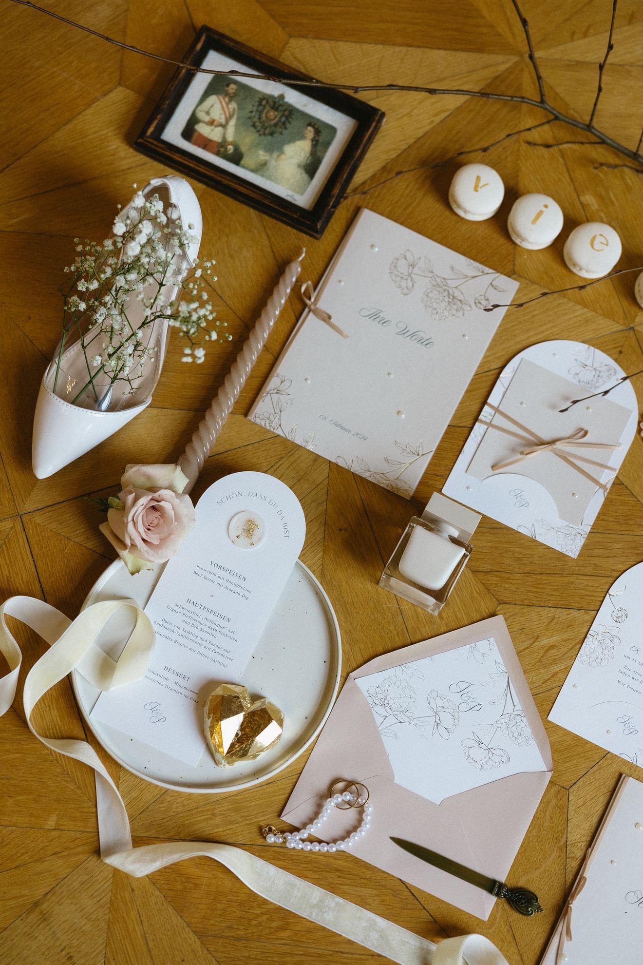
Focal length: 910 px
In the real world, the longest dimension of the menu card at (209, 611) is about 23.4 centimetres.
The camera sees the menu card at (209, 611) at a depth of 72.5 centimetres.
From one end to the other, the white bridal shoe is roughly 25.8 centimetres.
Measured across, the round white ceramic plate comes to 20.7 centimetres.
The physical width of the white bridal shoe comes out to 7.7 centimetres.
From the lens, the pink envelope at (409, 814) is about 73.1 centimetres away.
